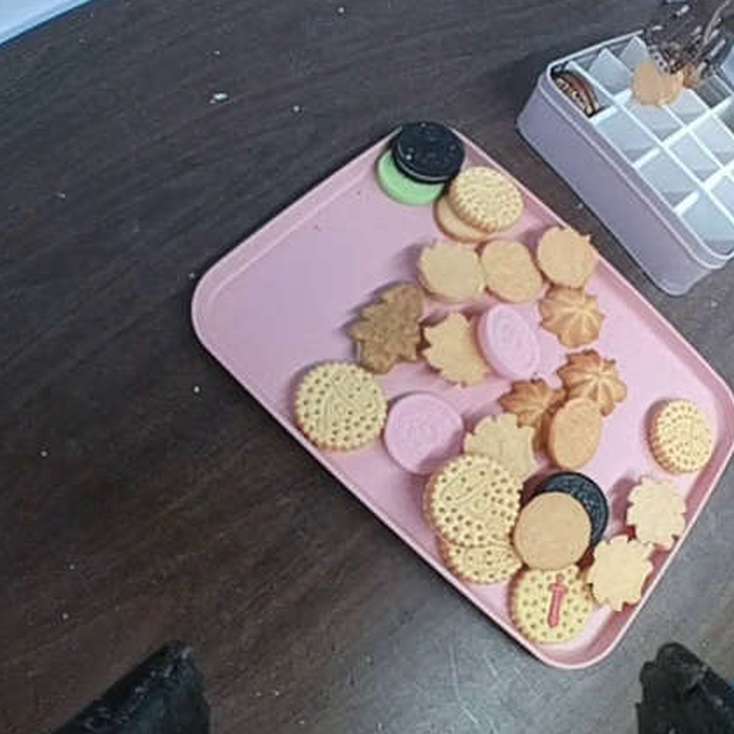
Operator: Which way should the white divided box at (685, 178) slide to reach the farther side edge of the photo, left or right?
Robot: left
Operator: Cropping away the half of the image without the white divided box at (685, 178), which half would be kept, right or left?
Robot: right
